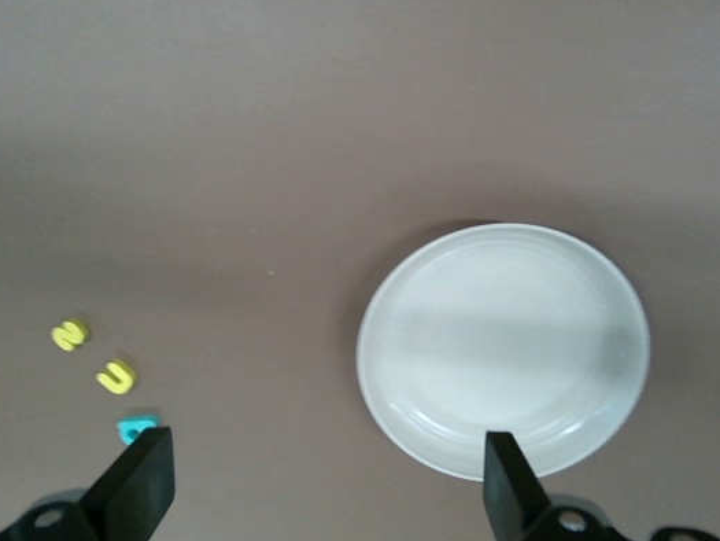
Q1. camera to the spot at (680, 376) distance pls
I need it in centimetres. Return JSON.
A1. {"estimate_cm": 38.6}

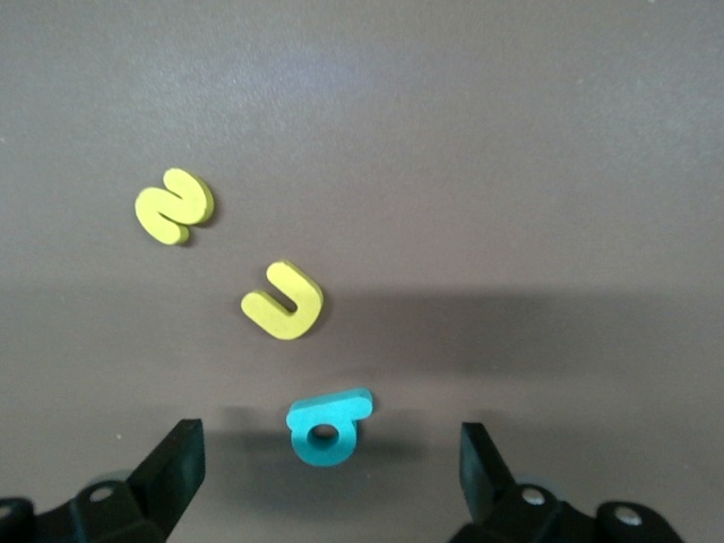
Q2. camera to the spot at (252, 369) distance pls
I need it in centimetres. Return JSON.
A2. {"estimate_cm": 16.5}

